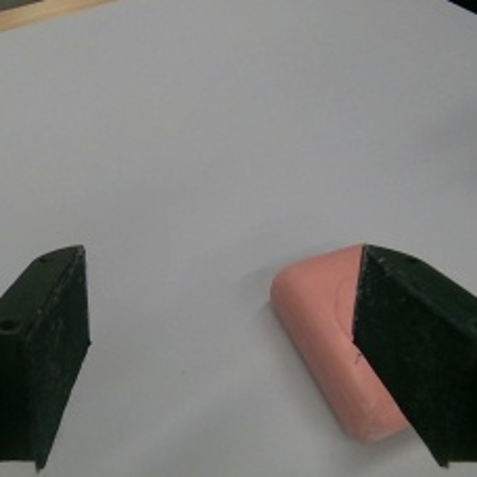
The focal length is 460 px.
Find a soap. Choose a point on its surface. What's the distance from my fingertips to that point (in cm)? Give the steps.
Where the fingertips would meet: at (212, 281), depth ≈ 11.4 cm
Soap: at (316, 327), depth ≈ 18.2 cm
Forward = object depth − fingertip depth = 18.2 − 11.4 = 6.8 cm
Right of the fingertips ≈ 4.8 cm
Down from the fingertips ≈ 2.3 cm
Distance = √(forward² + right² + down²) = √(6.8² + 4.8² + 2.3²) = 8.6 cm
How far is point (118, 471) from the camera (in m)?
0.17
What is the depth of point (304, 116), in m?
0.30
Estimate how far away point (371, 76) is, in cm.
33.5
